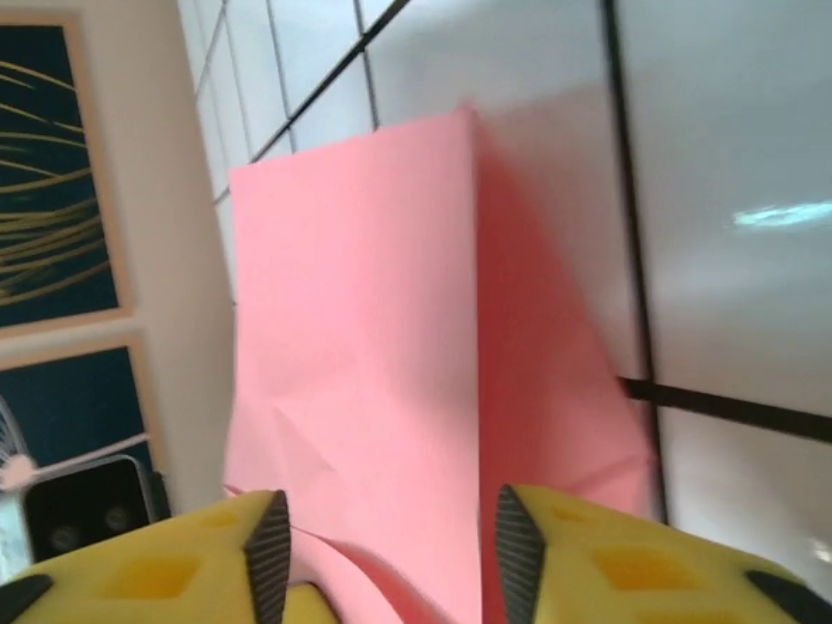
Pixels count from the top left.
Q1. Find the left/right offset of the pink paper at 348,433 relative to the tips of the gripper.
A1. left by 10 mm

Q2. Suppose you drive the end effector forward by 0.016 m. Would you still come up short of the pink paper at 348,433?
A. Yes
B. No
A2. A

